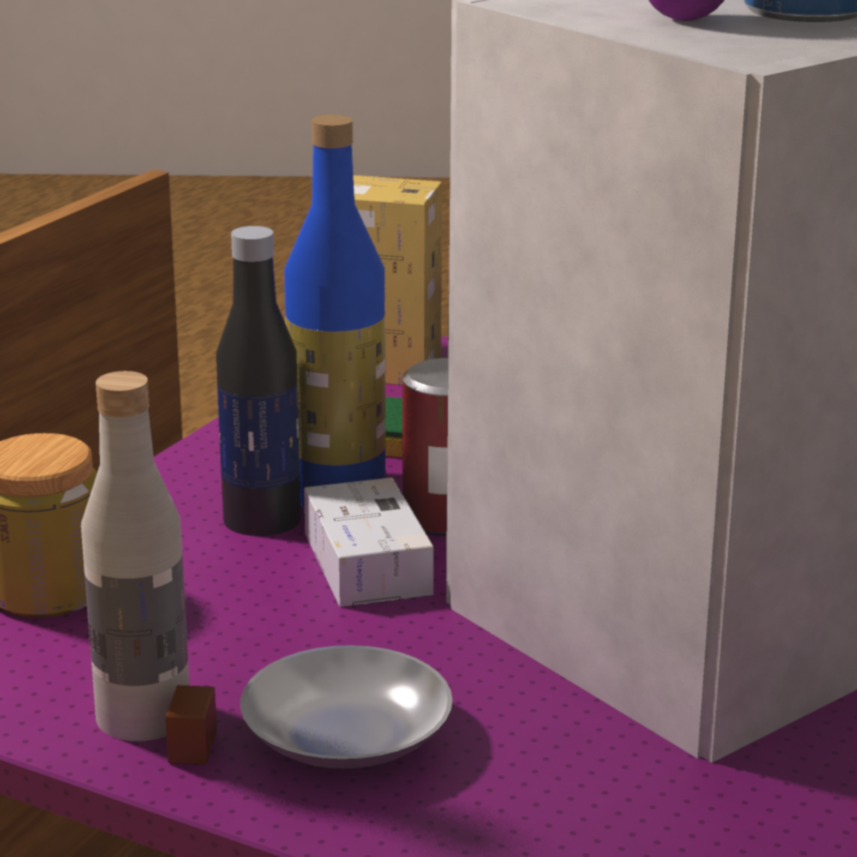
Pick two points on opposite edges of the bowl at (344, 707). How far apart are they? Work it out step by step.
Actual size ≈ 13.0 cm
Edges: (240, 707), (451, 707)
Size in the image = 451 - 240 = 211 px
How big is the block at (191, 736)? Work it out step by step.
Actual size ≈ 4.8 cm
Edges: (191, 686), (191, 764)
Size in the image = 764 - 686 = 78 px
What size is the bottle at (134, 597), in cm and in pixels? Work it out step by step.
Actual size ≈ 23.6 cm
Edges: (122, 371), (143, 740)
Size in the image = sqrt((143 - 122)^2 + (740 - 371)^2) = 370 px
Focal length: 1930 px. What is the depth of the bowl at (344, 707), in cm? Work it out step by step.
Depth = focal length * actual size / size in the image = 1930 * 13.0 / 211 = 118.9 cm
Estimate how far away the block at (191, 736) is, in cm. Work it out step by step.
Depth = focal length * actual size / size in the image = 1930 * 4.8 / 78 = 118.8 cm
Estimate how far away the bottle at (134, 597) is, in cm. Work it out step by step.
Depth = focal length * actual size / size in the image = 1930 * 23.6 / 370 = 123.1 cm
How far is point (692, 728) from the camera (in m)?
1.185
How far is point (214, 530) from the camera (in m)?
1.469
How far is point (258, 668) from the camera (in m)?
1.283
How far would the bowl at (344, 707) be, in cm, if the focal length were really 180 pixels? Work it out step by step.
Depth = focal length * actual size / size in the image = 180 * 13.0 / 211 = 11.1 cm
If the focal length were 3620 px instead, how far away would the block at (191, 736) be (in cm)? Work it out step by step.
Depth = focal length * actual size / size in the image = 3620 * 4.8 / 78 = 222.8 cm
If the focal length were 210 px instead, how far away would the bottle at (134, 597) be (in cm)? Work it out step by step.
Depth = focal length * actual size / size in the image = 210 * 23.6 / 370 = 13.4 cm
